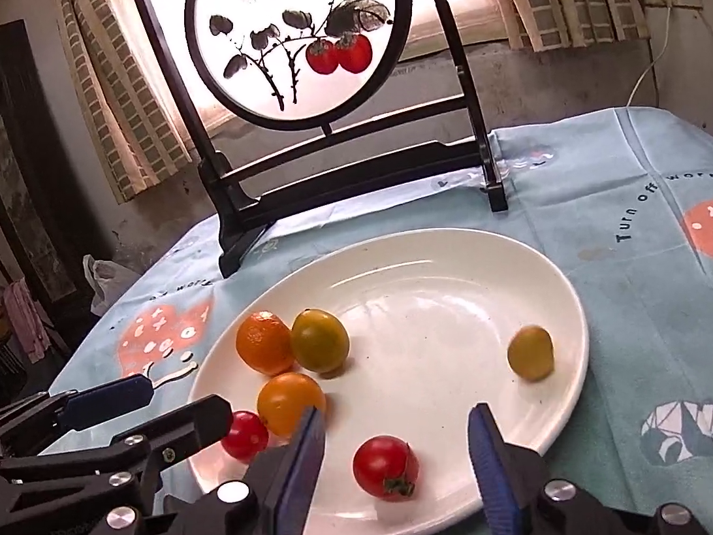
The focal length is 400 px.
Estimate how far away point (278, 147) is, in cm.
107.6
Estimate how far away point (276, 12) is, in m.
0.342
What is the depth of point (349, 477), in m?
0.198
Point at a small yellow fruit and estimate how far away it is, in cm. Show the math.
Position in the image: (529, 354)
Edges: (507, 353), (553, 353)
Apparent size = 553 − 507 = 46 px
True size ≈ 2.4 cm
Depth = focal length × true size / apparent size = 400 × 2.4 / 46 = 20.9 cm
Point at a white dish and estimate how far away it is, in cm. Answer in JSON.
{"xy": [431, 307], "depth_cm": 28.7}
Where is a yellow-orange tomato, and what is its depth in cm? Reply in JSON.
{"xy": [282, 401], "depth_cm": 21.0}
